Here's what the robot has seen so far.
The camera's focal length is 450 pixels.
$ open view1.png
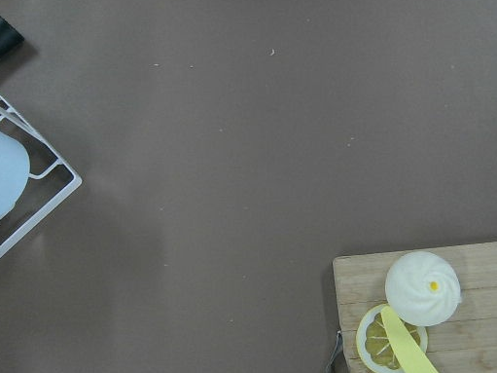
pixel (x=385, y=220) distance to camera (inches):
16
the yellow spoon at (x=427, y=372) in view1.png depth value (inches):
14
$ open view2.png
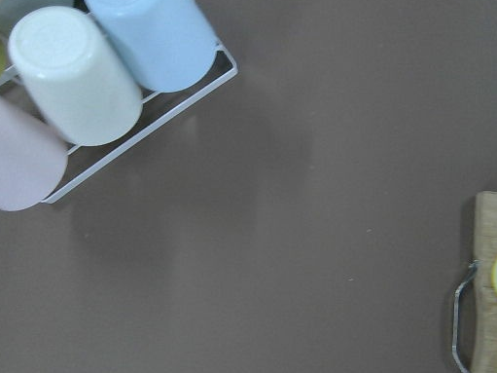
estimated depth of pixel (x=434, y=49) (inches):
17
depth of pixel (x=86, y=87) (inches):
12
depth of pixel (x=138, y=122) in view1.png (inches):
18
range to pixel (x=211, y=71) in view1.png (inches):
18
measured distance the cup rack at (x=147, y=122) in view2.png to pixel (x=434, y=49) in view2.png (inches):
11
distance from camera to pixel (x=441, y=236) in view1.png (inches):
16
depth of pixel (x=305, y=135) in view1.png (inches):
17
